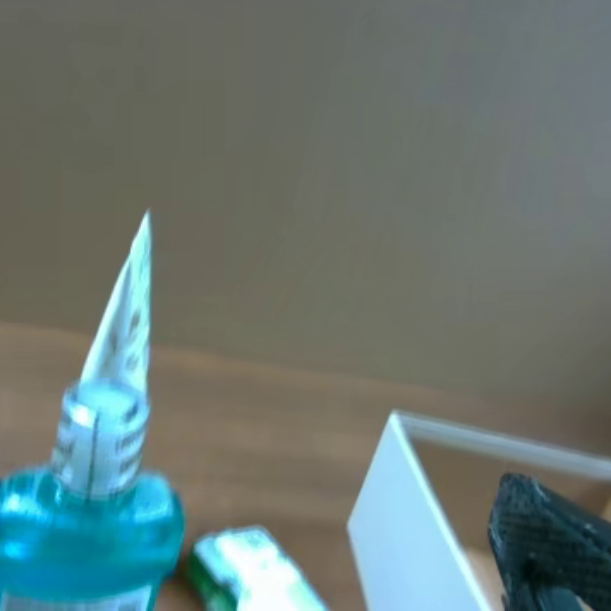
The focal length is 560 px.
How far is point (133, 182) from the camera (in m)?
0.573
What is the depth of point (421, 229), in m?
0.627
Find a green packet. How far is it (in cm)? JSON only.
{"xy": [246, 577], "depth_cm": 31.9}
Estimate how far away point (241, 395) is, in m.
0.583
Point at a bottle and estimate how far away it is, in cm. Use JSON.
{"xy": [81, 526], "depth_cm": 19.8}
